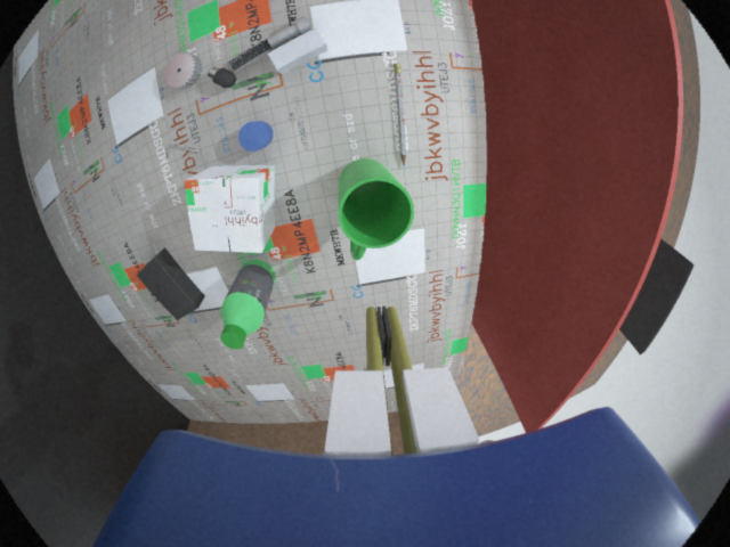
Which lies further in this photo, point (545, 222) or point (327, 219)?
point (545, 222)

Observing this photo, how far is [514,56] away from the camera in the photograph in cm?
32.6

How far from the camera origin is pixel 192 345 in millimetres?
458

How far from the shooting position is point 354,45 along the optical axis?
0.720 ft

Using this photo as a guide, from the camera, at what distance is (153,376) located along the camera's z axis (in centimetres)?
52.2

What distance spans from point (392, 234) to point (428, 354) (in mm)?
366

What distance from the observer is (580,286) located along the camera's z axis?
1.138 ft

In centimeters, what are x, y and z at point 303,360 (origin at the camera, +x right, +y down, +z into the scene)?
(-12.5, 17.8, 50.1)

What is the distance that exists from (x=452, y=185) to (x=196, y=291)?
432 mm

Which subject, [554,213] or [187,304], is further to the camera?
[554,213]

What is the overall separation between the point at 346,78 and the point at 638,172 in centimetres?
39.0

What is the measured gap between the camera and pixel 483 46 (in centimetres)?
40.3

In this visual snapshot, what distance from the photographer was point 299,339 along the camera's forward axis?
0.46m

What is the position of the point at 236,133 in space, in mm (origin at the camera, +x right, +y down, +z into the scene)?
(-159, -173, 264)

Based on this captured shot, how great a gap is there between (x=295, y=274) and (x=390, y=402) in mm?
460

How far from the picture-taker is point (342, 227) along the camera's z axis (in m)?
0.23

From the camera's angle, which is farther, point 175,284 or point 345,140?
point 175,284
